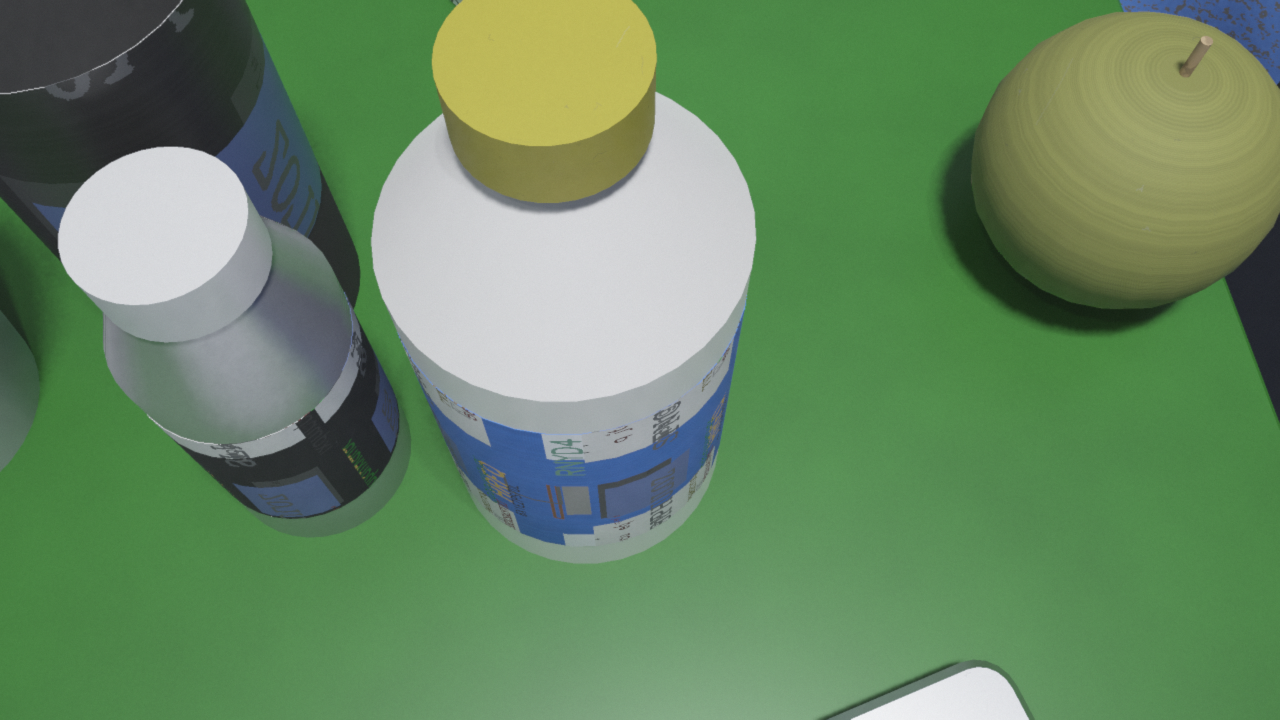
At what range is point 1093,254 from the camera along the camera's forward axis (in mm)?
246

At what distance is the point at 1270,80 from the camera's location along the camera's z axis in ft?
0.800

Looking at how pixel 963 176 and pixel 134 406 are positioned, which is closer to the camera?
pixel 134 406

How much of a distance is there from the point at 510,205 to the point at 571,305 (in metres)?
0.018

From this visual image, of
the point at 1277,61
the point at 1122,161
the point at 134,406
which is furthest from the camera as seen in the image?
the point at 1277,61

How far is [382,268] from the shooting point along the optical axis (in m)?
0.178

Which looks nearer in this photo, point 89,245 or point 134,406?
point 89,245

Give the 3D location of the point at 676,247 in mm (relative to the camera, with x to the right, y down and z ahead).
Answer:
(6, -17, 166)

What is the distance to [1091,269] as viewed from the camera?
249 mm

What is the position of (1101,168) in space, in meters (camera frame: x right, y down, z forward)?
(0.100, -0.042, 0.237)

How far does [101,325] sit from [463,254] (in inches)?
6.58

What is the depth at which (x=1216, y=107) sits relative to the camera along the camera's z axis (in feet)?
0.768

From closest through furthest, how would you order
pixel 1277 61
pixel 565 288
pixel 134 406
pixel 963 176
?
pixel 565 288, pixel 134 406, pixel 963 176, pixel 1277 61

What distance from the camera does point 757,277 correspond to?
291mm

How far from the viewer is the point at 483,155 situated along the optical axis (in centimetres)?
14.5

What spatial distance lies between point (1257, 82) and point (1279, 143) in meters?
0.014

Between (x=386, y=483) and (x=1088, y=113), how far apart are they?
0.179 meters

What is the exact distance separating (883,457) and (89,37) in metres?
0.191

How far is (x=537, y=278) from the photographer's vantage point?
0.160 metres

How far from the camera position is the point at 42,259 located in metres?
0.293

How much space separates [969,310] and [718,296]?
0.134m

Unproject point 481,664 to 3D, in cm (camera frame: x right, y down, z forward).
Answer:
(-3.6, 6.9, 24.7)
